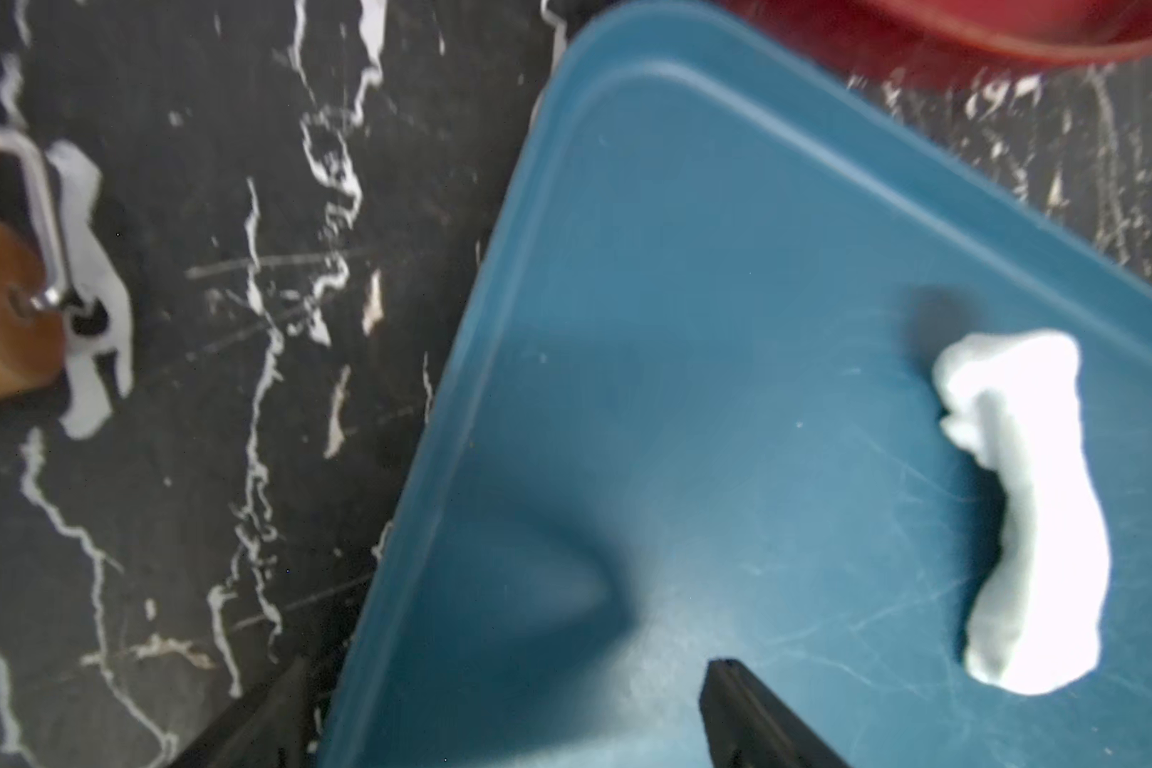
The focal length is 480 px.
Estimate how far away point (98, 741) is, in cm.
9.4
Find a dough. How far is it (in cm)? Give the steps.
Pixel: (1004, 379)
Edges: (1007, 336), (1046, 693)
Apparent size = sqrt((1046 - 1007)^2 + (693 - 336)^2) = 359 px
Actual size: about 9.2 cm
Distance = focal length * actual size / apparent size = 480 * 9.2 / 359 = 12.3 cm
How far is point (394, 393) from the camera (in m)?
0.106
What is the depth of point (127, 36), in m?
0.094
